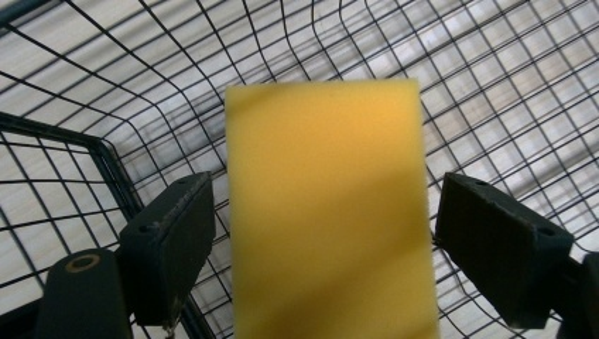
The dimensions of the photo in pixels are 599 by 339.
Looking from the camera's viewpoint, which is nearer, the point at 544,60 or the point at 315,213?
the point at 315,213

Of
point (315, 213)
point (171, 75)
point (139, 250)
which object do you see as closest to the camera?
point (139, 250)

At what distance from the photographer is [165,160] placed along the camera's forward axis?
0.449 ft

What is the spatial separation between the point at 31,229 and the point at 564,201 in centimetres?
23.9

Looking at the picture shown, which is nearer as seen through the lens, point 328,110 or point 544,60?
point 328,110

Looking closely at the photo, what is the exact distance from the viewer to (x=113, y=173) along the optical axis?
0.13 meters

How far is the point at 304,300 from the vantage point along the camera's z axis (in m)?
0.10

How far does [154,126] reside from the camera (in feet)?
0.45

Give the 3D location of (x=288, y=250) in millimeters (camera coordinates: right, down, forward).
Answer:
(-4, 27, 101)

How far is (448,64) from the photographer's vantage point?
0.14 meters

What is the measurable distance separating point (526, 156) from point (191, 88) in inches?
6.06

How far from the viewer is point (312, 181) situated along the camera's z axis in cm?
10.3

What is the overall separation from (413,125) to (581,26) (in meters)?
0.11

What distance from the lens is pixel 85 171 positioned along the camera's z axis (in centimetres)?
13.7

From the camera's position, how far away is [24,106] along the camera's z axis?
5.48 inches

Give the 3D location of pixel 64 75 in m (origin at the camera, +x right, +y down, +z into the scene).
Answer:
(-0.108, -0.043, 0.139)

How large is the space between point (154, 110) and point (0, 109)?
2.80 inches

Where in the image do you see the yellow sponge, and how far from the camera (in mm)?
(328, 212), 102 mm
